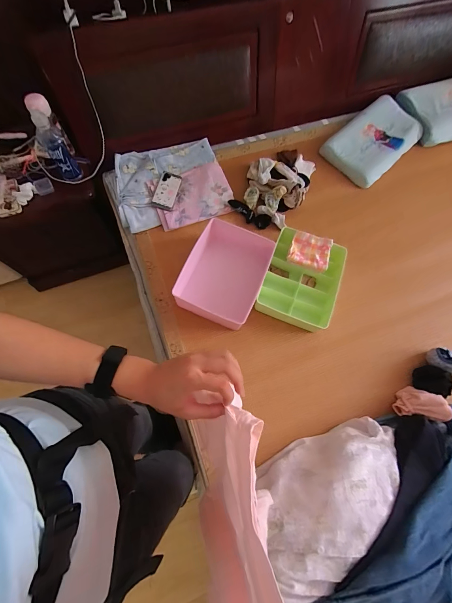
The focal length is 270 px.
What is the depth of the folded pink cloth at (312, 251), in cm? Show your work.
Edge pixels: (290, 246), (329, 257)
Actual size ≈ 13.6 cm
Apparent size = √((329 - 290)² + (257 - 246)²) = 41 px
Depth = focal length × actual size / apparent size = 270 × 13.6 / 41 = 89.6 cm
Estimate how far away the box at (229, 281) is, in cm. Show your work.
Edge pixels: (244, 228), (204, 317)
Actual size ≈ 31.8 cm
Apparent size = √((244 - 204)² + (317 - 228)²) = 98 px
Depth = focal length × actual size / apparent size = 270 × 31.8 / 98 = 87.6 cm
